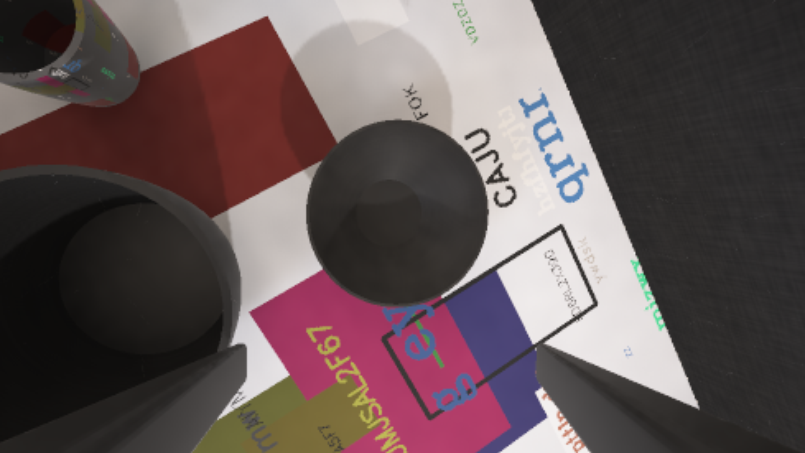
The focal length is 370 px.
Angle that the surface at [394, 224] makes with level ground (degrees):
0 degrees
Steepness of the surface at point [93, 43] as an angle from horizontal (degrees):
88 degrees
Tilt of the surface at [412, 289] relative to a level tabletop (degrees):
56 degrees
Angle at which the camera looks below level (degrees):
76 degrees
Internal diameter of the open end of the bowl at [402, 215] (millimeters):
91 millimeters
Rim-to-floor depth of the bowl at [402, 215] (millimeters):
32 millimeters
